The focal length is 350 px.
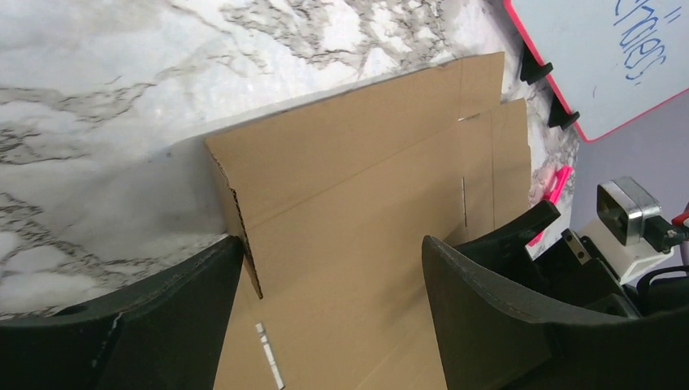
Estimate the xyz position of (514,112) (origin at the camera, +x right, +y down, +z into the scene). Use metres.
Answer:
(0.210, -0.109, 0.440)

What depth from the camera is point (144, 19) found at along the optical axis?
0.501 ft

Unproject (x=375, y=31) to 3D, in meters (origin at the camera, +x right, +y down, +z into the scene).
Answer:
(0.020, -0.121, 0.252)

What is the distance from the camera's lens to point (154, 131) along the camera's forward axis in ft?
0.53

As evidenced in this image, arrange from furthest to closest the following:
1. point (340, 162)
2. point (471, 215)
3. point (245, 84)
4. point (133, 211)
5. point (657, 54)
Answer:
point (657, 54) > point (471, 215) > point (340, 162) > point (245, 84) > point (133, 211)

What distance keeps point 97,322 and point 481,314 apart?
3.18 inches

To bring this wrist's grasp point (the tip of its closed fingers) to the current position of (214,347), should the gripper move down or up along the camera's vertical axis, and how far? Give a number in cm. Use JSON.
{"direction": "down", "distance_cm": 3.1}

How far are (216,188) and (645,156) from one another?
768 mm

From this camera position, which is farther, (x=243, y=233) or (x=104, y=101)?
(x=243, y=233)

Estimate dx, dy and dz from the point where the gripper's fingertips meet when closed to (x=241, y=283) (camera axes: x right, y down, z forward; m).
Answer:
(-0.055, 0.031, 0.058)

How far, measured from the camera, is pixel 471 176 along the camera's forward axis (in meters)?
0.39

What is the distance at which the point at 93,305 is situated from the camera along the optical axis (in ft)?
0.26

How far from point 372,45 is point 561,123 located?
0.41 m

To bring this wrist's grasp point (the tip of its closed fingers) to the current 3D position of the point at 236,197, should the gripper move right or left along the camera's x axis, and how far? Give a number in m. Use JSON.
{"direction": "left", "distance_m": 0.055}

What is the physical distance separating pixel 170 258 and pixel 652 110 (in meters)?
0.72

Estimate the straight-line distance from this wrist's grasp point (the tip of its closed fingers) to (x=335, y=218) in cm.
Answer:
10.4

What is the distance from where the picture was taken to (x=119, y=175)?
0.16 metres

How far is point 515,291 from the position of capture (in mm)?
88

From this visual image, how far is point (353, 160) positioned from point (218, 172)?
0.333 ft

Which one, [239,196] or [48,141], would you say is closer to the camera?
[48,141]

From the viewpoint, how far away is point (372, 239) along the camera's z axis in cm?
28.5

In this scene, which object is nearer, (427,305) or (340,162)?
(340,162)

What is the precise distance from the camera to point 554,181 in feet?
2.00

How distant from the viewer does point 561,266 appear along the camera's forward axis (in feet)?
1.05

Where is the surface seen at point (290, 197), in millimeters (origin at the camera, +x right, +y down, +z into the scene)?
(-36, -1, 222)

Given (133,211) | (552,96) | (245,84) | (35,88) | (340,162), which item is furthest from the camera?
(552,96)

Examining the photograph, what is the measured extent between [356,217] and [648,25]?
427 mm
